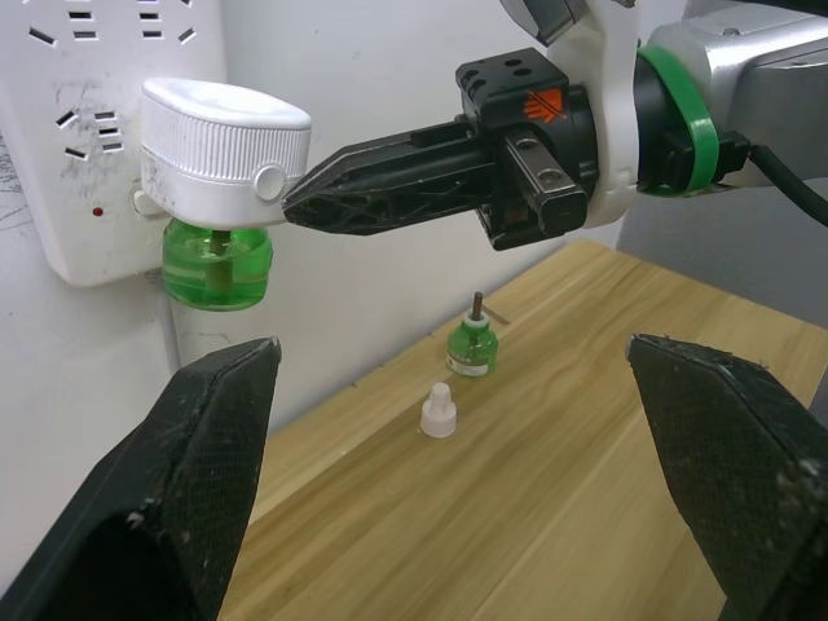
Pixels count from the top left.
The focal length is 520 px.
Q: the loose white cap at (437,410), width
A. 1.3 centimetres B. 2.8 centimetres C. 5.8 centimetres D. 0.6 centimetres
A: B
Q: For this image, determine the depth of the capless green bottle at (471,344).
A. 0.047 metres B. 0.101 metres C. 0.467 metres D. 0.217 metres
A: C
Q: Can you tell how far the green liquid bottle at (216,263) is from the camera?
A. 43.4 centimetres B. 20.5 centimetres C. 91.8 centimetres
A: B
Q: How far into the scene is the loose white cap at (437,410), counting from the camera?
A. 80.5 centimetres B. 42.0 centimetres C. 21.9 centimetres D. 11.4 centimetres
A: B
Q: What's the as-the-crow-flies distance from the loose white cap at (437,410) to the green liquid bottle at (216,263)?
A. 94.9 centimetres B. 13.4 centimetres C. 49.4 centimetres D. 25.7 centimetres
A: D
